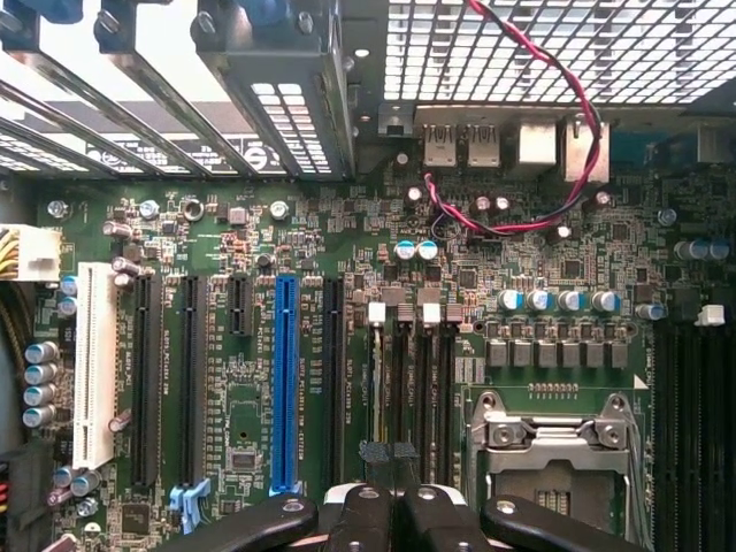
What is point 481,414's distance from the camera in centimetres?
19.7

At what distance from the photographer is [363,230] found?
0.202m

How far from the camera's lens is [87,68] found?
0.344ft

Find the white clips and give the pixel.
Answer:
(377, 311)

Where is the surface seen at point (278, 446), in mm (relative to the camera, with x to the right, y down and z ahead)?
(-37, 70, 191)

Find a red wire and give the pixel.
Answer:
[528,227]

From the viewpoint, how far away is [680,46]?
126mm

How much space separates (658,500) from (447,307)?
128mm

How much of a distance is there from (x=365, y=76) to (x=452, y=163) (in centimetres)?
5.7

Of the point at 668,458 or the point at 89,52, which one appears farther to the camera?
the point at 668,458

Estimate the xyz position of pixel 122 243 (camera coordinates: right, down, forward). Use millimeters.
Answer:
(-110, -17, 202)

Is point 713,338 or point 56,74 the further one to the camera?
point 713,338

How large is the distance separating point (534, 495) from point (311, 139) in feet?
0.565

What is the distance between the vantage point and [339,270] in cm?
20.1

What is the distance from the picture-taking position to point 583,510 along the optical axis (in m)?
0.194

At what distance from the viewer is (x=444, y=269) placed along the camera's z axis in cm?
20.1

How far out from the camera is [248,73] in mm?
101

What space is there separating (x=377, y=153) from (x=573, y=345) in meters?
0.119

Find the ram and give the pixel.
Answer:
[377,385]
